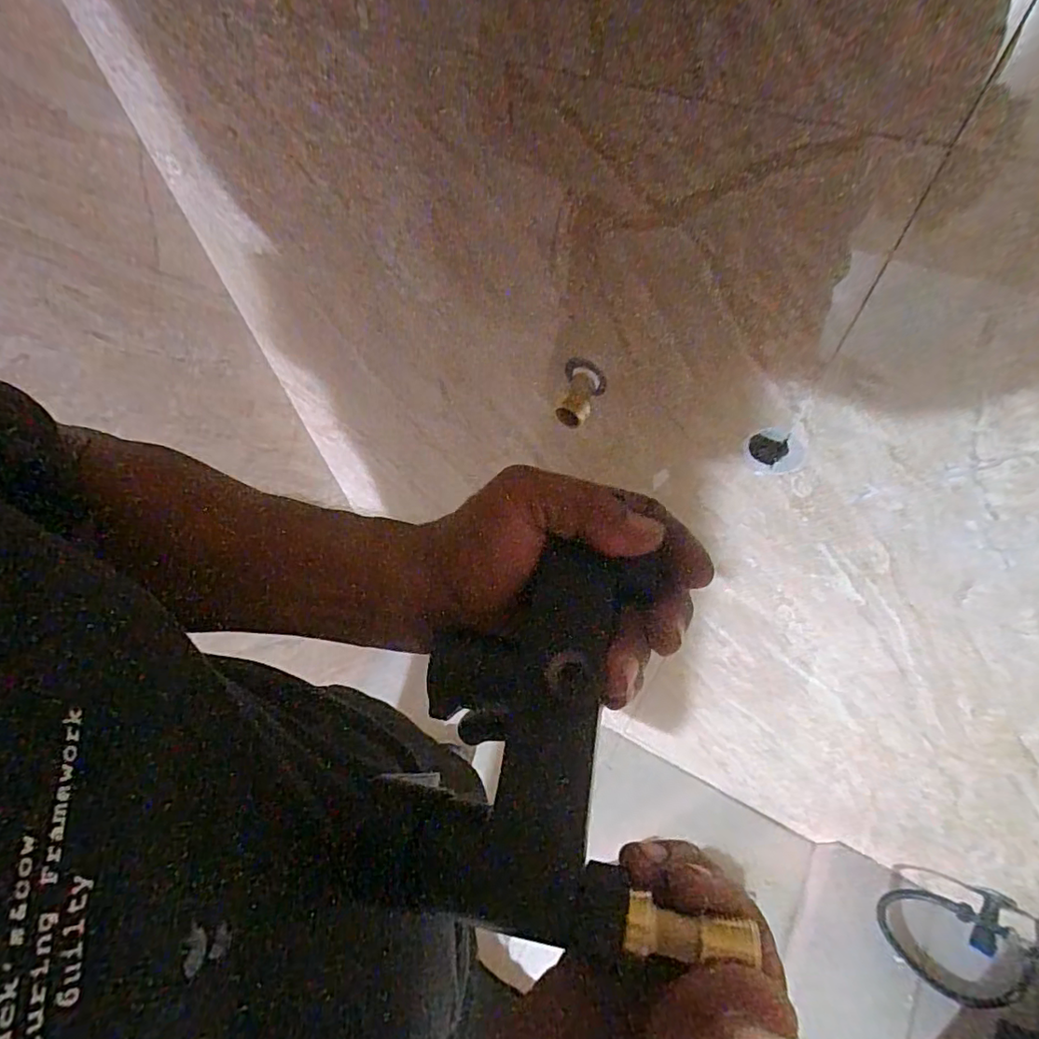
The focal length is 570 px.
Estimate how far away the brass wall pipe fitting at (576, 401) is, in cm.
43.3
